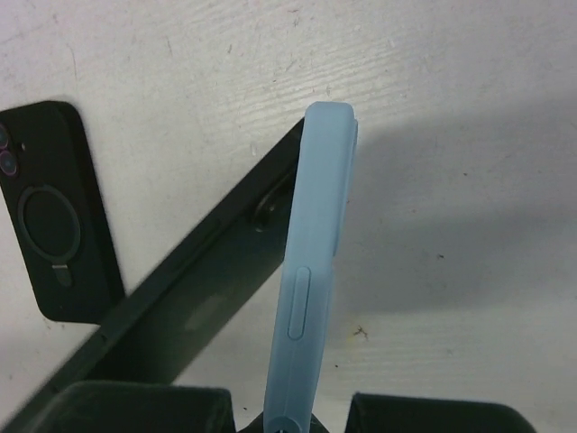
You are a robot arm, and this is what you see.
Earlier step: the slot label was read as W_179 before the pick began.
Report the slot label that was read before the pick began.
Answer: W_179
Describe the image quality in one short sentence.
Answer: The image is dim and slightly soft, with a broad shadow on the right side of the surface.
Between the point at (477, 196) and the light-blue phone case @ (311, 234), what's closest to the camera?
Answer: light-blue phone case @ (311, 234)
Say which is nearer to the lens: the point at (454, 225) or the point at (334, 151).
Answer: point at (334, 151)
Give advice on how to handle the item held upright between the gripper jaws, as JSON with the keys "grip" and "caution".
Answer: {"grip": "hold it gently but firmly by its two broad faces", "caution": "avoid squeezing hard or pressing the raised button on its edge"}
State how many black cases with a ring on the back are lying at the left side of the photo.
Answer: One
